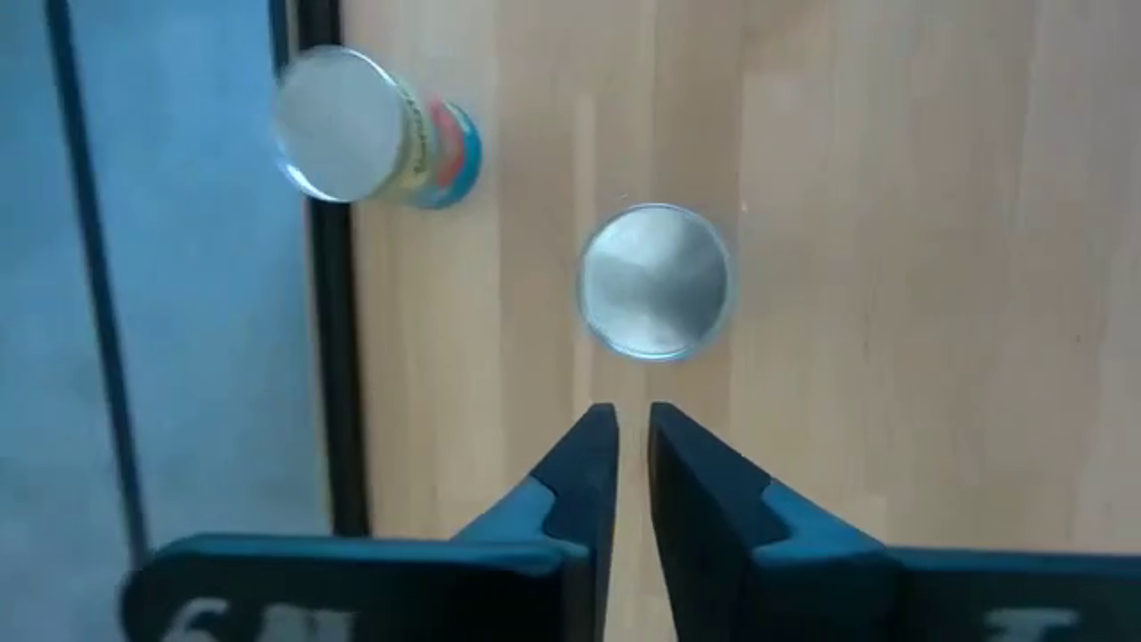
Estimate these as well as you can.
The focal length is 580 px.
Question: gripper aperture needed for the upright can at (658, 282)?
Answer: 6.5 centimetres

